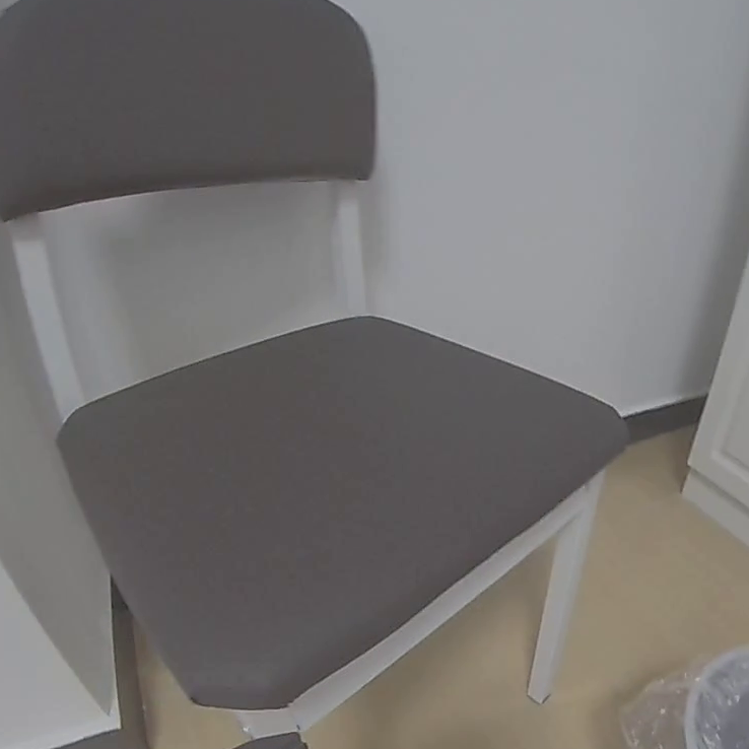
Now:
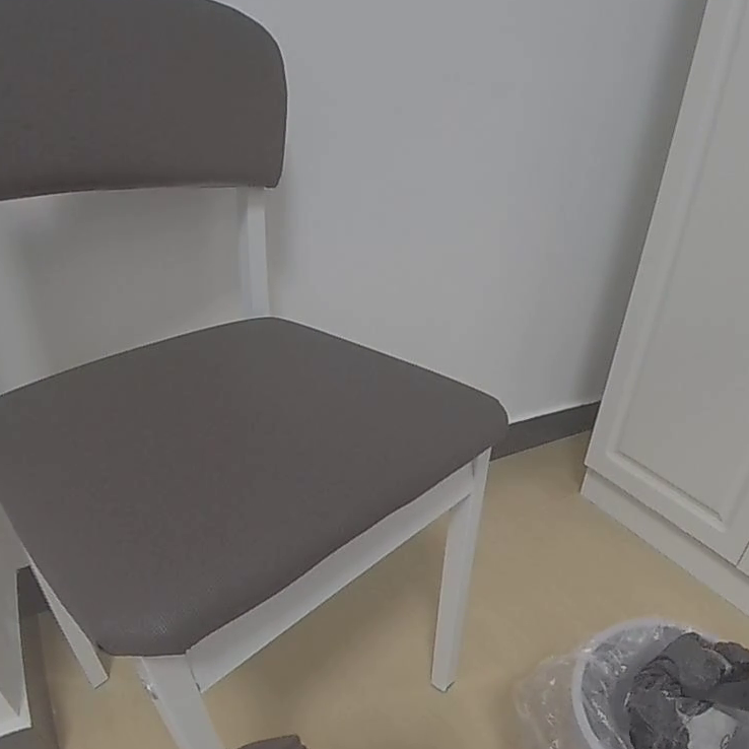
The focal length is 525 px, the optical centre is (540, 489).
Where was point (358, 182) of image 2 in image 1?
[454, 173]
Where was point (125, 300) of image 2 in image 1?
[216, 301]
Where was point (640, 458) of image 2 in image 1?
[748, 460]
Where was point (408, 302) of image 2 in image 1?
[507, 298]
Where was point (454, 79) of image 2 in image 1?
[549, 63]
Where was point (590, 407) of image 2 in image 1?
[693, 403]
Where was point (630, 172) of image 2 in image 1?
[734, 156]
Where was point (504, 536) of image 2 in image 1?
[604, 539]
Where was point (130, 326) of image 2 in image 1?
[222, 327]
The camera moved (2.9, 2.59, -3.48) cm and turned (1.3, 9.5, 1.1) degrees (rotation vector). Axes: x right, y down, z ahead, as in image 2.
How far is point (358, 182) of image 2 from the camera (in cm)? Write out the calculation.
In image 1: (454, 173)
Lens distortion: too large to triangulate
Depth by eye ≈ 68.7 cm
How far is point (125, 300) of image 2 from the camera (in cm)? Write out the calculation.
In image 1: (216, 301)
Lens distortion: too large to triangulate
Depth by eye ≈ 53.8 cm
